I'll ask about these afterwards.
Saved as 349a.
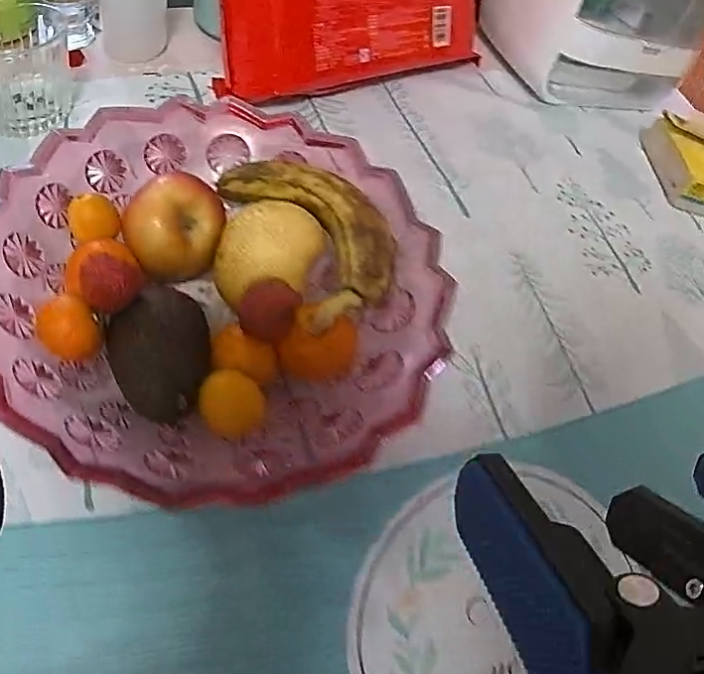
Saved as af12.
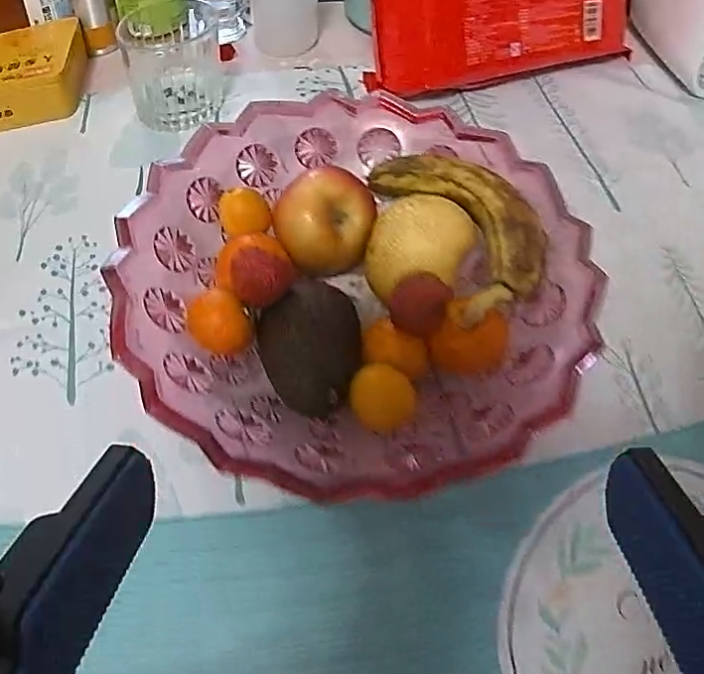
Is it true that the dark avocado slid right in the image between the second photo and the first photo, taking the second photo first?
No.
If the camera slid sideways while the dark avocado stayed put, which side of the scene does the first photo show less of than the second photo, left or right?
Left.
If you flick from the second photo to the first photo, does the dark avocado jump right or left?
Left.
